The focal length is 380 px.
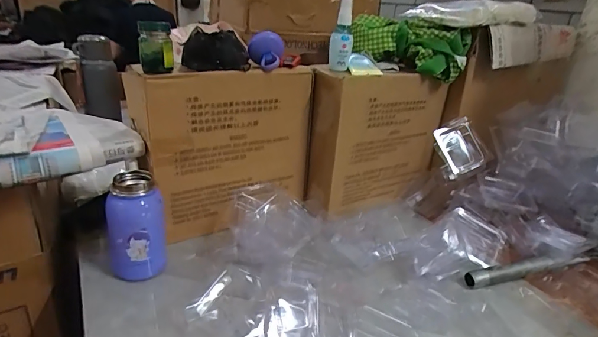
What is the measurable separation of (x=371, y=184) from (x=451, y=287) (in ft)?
0.852

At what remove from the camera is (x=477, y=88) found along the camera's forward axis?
0.754 metres

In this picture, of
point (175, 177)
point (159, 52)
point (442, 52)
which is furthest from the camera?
point (442, 52)

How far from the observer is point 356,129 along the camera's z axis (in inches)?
26.46

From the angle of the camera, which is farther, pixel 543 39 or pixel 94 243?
pixel 543 39

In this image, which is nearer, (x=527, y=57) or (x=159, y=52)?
(x=159, y=52)

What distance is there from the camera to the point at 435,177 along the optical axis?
734 millimetres

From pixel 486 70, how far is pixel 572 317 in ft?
1.484

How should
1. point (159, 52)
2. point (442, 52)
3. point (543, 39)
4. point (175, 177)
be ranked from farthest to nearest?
point (543, 39)
point (442, 52)
point (175, 177)
point (159, 52)

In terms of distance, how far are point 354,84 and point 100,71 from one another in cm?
63.2

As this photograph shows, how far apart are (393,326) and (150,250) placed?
1.111ft

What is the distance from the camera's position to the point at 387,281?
1.858 ft

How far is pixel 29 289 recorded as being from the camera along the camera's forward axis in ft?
1.965

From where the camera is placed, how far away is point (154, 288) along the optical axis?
53.2 cm

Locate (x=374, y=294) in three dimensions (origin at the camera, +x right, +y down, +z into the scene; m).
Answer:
(0.107, 0.179, 0.537)

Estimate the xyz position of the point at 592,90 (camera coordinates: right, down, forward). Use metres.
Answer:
(0.658, -0.175, 0.848)

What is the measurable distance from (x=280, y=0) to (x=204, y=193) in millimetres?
445

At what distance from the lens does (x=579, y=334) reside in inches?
19.89

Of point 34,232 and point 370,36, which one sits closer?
point 34,232

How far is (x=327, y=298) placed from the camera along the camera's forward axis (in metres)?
0.505

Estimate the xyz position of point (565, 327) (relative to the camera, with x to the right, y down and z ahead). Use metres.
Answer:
(0.363, 0.216, 0.515)

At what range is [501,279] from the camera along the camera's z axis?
0.582m

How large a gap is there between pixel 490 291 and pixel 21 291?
0.723 metres
